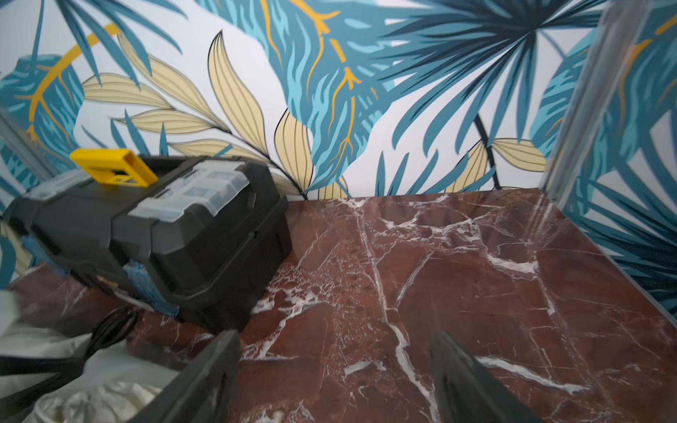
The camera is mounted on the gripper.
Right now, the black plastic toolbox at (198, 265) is 22 centimetres from the gripper tips.
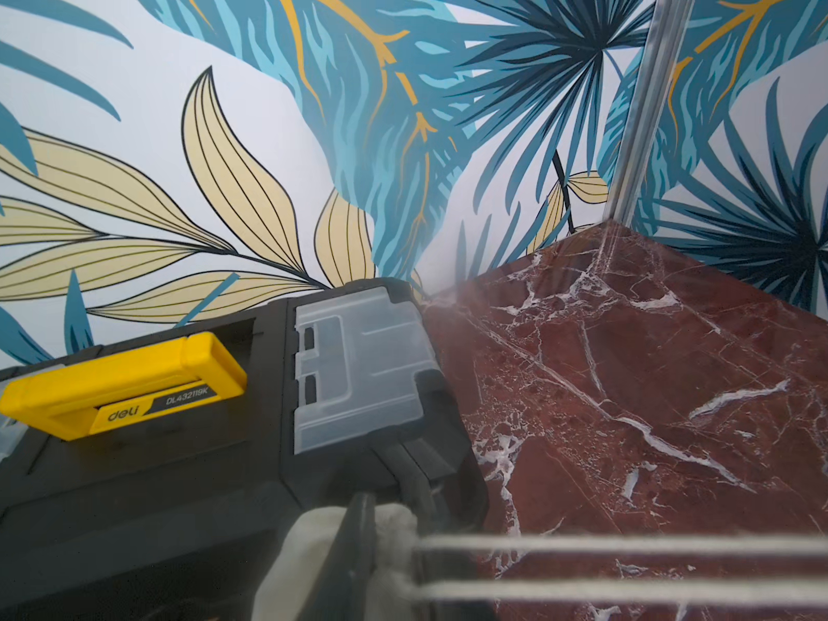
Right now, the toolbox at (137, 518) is 18 centimetres from the gripper tips.
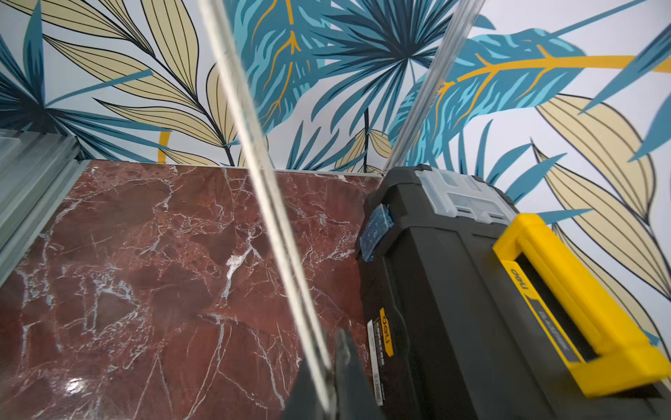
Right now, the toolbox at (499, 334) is 16 centimetres from the gripper tips.
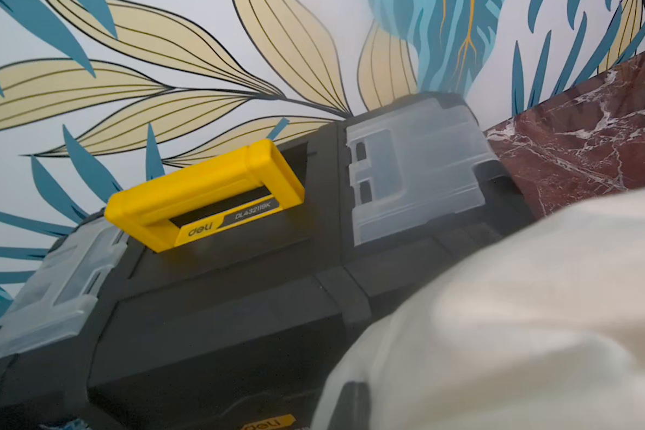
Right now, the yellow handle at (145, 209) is 22 centimetres from the gripper tips.
